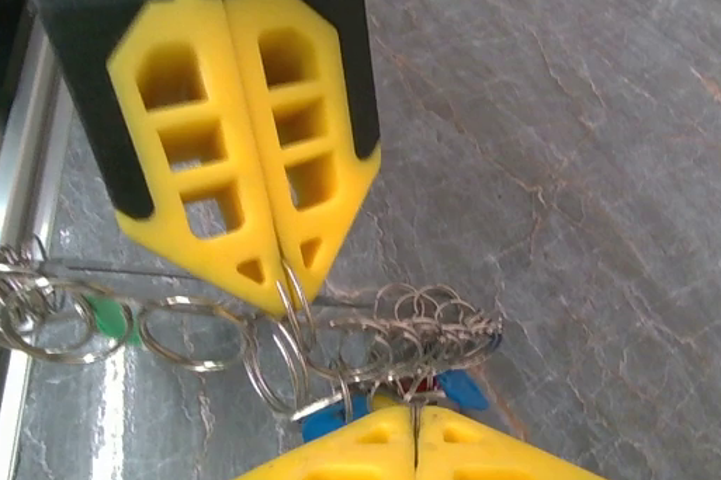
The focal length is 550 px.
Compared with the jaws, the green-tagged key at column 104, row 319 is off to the left.
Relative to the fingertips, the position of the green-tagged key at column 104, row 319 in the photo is higher.
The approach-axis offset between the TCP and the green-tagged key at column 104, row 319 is 12.4 centimetres.
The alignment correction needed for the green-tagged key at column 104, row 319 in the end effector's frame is 13.5 centimetres to the left and 6.4 centimetres down.
